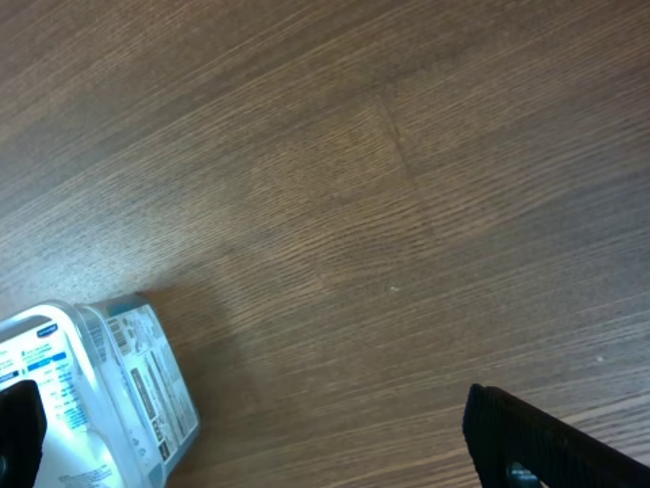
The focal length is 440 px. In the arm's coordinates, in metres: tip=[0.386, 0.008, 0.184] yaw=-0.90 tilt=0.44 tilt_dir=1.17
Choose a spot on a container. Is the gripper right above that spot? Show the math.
Container: at (90, 350)
Where the gripper would land: (333, 284)
Gap right in the image: about -0.124 m
Gap up in the image: about -0.029 m
Image right, in the arm's axes = (cos(yaw), sin(yaw)) = (cos(-0.90), sin(-0.90)) = (0.622, -0.783)
Image up, in the arm's axes = (-sin(yaw), cos(yaw)) = (0.783, 0.622)
Move = gap right * image right + gap up * image up = -0.124 * (0.622, -0.783) + (-0.029) * (0.783, 0.622) = (-0.100, 0.079) m
New position = tip + move = (0.386, 0.008) + (-0.100, 0.079) = (0.286, 0.087) m
Length of the move = sqrt((-0.100)^2 + 0.079^2) = 0.127 m
Lined up (within 0.02 m)? 0.127 >= 0.02, so no
